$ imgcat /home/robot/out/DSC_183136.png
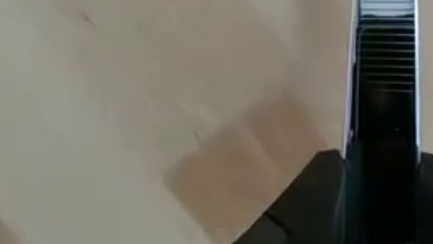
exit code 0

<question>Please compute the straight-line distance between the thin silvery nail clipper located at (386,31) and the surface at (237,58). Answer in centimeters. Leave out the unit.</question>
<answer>4.4</answer>
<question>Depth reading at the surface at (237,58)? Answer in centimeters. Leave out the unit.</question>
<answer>13.1</answer>
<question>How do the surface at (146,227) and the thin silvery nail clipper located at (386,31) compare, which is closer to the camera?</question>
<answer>thin silvery nail clipper located at (386,31)</answer>
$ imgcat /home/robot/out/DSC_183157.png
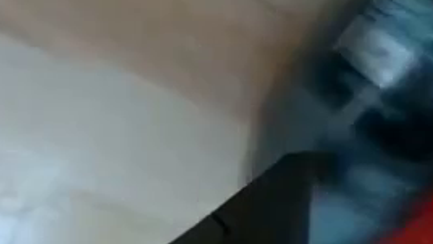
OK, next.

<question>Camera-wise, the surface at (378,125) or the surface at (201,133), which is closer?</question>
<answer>surface at (378,125)</answer>
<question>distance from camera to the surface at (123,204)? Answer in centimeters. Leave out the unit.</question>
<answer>17.4</answer>
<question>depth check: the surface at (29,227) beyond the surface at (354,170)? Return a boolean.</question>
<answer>true</answer>
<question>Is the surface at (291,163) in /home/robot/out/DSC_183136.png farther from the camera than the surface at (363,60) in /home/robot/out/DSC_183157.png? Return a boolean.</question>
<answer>true</answer>
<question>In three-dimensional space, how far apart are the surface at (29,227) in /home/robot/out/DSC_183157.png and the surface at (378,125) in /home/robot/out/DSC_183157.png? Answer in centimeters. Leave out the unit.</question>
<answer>12.5</answer>
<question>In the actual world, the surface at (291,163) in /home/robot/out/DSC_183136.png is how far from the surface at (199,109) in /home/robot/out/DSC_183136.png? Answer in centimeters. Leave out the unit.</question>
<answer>2.7</answer>
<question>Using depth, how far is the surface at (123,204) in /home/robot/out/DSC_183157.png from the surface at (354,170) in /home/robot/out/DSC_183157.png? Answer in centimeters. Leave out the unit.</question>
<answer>8.8</answer>
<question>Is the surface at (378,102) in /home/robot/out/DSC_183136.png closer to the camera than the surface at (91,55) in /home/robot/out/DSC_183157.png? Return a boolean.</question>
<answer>true</answer>
